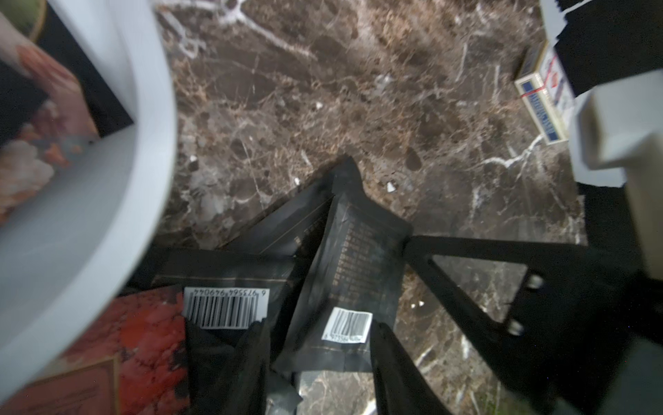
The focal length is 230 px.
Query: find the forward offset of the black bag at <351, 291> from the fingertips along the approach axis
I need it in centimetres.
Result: Still 3.1 centimeters.
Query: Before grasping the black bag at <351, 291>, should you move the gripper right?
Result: yes
